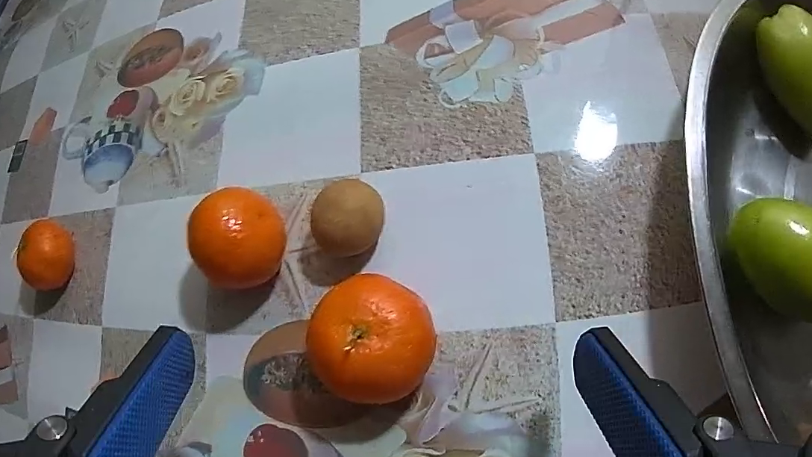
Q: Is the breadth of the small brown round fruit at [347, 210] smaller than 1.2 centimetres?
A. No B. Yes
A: A
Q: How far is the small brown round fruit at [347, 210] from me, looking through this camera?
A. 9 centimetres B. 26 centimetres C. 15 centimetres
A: C
